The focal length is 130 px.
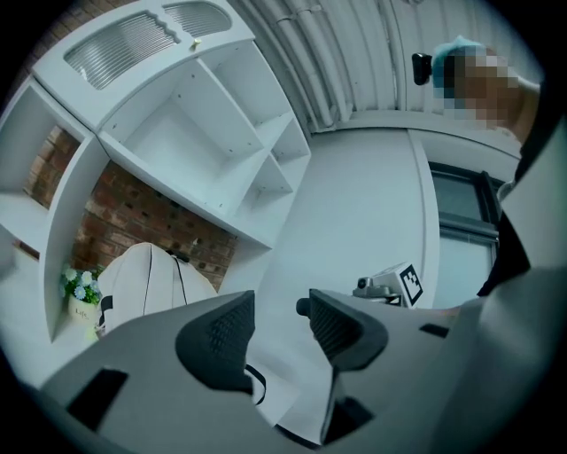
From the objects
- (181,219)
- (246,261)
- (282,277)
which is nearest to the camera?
(181,219)

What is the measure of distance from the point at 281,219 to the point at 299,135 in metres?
0.499

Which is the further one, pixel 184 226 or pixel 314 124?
pixel 314 124

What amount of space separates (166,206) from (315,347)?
1.054m

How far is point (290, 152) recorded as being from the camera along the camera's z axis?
32.47 inches

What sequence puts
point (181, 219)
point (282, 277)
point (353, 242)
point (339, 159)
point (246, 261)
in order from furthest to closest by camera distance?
point (339, 159) > point (282, 277) > point (353, 242) > point (246, 261) > point (181, 219)

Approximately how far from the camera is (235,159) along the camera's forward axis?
1.801 feet

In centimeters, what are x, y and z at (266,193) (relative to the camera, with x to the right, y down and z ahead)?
(-10.6, -19.7, 79.2)

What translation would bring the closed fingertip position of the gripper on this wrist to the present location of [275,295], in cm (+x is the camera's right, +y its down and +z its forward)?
(-6.8, 42.9, 75.6)

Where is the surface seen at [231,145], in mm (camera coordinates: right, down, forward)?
(-228, -353, 514)

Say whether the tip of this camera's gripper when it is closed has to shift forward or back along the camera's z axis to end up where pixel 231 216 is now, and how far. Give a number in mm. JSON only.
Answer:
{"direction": "forward", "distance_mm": 302}

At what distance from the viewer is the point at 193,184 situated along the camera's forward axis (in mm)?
489

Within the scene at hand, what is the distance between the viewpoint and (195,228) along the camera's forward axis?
1.922 feet

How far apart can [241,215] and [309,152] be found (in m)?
0.583

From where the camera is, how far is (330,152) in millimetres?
1199

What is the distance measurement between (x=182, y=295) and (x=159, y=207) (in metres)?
0.400

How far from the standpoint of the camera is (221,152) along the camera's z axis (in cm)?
56.2

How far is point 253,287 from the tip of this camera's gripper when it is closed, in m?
0.562

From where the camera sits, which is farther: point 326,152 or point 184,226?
point 326,152

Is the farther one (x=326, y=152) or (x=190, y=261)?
(x=326, y=152)

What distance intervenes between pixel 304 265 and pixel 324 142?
1.311 m

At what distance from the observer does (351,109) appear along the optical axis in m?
1.037

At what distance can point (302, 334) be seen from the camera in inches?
26.60

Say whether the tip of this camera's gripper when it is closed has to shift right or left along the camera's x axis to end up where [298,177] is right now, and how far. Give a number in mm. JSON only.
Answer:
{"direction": "right", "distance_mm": 74}

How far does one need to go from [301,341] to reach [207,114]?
122.0 centimetres

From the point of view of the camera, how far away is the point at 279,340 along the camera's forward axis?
0.717 m

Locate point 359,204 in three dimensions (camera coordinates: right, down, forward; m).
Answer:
(0.530, -0.153, 0.862)
